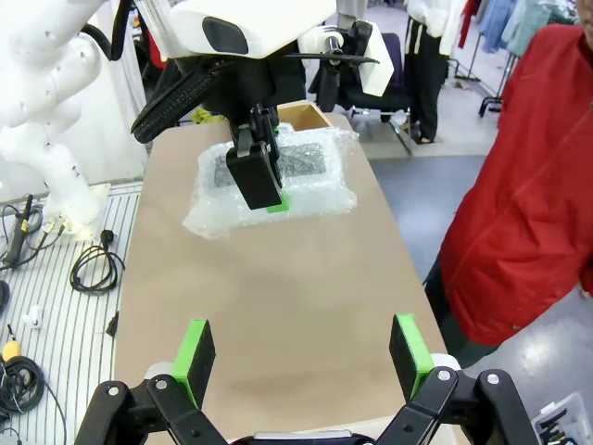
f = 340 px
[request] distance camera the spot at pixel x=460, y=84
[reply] 334.7 centimeters
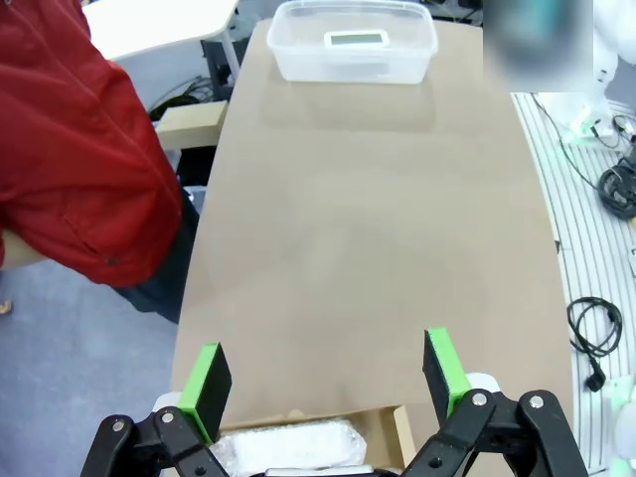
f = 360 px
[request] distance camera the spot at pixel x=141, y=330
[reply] 146.0 centimeters
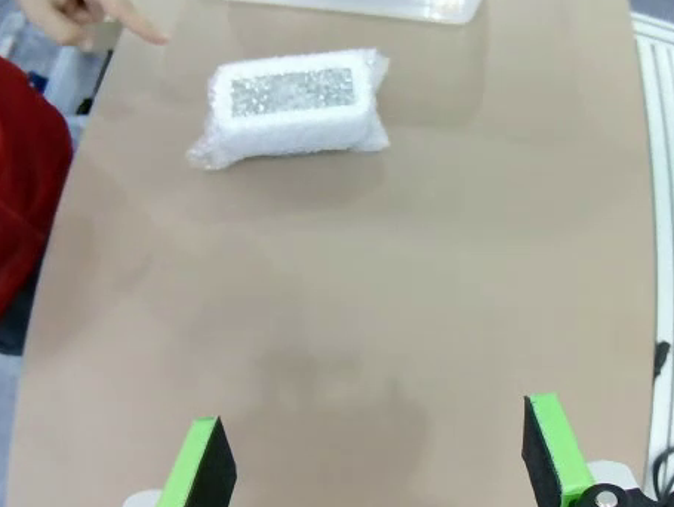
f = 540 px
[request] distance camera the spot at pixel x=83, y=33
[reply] 36.9 centimeters
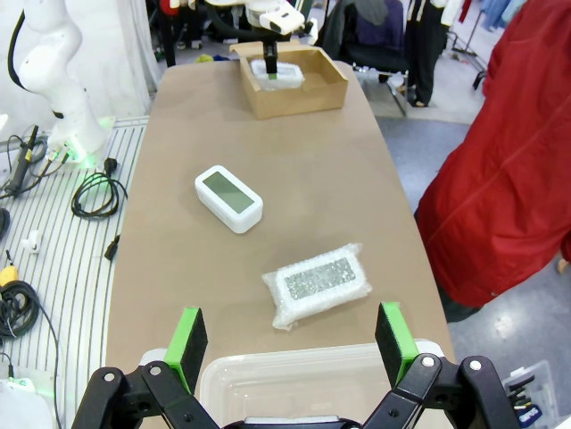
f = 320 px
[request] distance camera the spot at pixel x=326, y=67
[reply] 84.3 centimeters
